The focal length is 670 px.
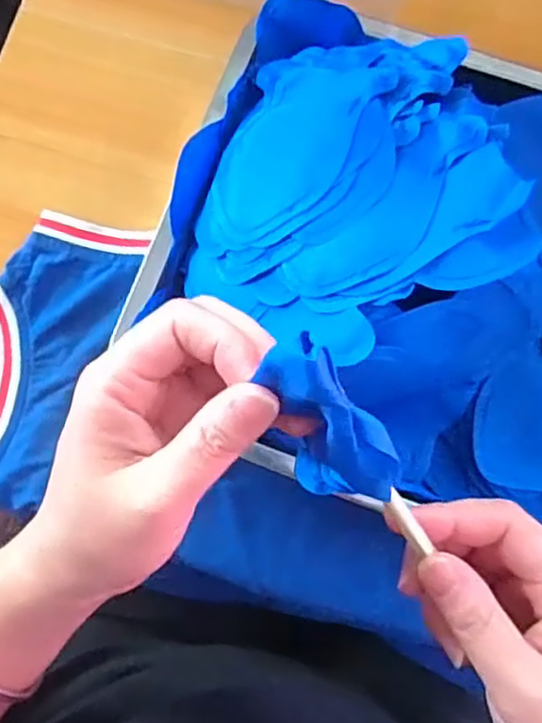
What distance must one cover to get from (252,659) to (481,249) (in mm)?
263

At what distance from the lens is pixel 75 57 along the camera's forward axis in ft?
1.412

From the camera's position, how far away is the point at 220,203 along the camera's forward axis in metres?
0.341

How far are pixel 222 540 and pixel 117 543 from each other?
166mm

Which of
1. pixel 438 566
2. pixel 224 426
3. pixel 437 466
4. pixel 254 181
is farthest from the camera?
pixel 437 466

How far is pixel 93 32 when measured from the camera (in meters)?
0.439

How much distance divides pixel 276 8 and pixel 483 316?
0.712 ft

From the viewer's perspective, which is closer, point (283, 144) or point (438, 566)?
point (438, 566)

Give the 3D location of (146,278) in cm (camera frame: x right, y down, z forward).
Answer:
(-6.7, -4.5, 35.5)

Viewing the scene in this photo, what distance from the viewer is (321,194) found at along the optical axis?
12.41 inches

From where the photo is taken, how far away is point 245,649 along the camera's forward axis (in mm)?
401

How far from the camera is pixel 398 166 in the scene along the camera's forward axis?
32.4 centimetres

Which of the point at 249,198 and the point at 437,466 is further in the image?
the point at 437,466

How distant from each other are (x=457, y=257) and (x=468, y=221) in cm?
1.9

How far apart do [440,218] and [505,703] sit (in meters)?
0.195

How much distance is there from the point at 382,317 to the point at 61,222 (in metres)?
0.212

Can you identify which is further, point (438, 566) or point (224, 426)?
point (438, 566)

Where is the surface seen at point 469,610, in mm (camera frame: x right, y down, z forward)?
(70, 88, 247)

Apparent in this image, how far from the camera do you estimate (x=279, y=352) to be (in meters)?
0.199

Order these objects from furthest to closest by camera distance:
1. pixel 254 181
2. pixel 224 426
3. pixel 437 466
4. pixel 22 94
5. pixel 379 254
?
pixel 22 94 > pixel 437 466 > pixel 254 181 > pixel 379 254 > pixel 224 426

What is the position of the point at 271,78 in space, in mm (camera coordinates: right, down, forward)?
(0, -165, 387)

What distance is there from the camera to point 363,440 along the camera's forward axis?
217 millimetres

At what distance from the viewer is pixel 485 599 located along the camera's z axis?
0.818 ft
